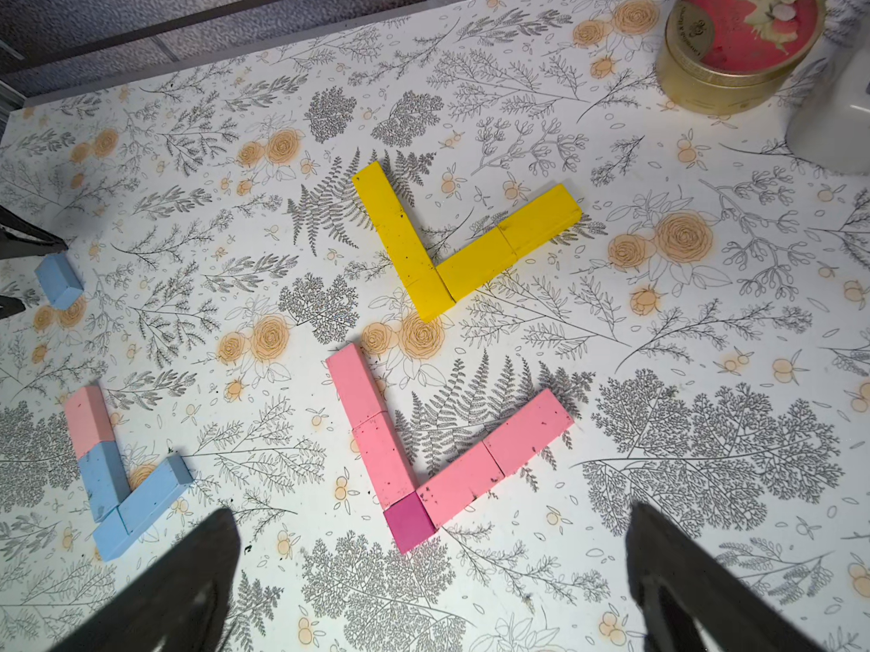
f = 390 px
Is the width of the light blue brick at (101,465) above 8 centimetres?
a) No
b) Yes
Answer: a) No
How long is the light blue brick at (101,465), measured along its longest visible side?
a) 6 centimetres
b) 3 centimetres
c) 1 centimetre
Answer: a) 6 centimetres
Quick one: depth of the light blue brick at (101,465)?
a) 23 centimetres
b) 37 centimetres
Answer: b) 37 centimetres
